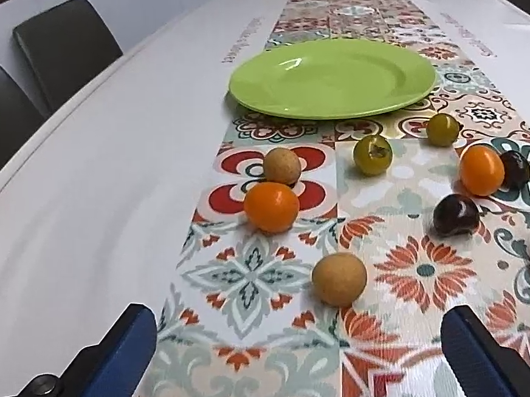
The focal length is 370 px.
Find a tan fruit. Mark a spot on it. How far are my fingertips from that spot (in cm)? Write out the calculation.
Where the fingertips would meet: at (297, 302), depth ≈ 13.1 cm
Tan fruit: at (339, 279), depth ≈ 17.8 cm
Ahead = object depth - fingertip depth = 17.8 - 13.1 = 4.7 cm
Right of the fingertips ≈ 2.0 cm
Down from the fingertips ≈ 0.1 cm
Straight-line distance = sqrt(ahead^2 + right^2 + down^2) = sqrt(4.7^2 + 2.0^2 + 0.1^2) = 5.1 cm
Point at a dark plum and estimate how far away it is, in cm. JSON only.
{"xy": [515, 168], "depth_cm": 22.9}
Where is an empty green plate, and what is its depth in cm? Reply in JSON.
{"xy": [333, 79], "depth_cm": 39.3}
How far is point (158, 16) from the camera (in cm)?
159.0
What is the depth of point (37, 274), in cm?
22.3
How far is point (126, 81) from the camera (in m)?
0.500
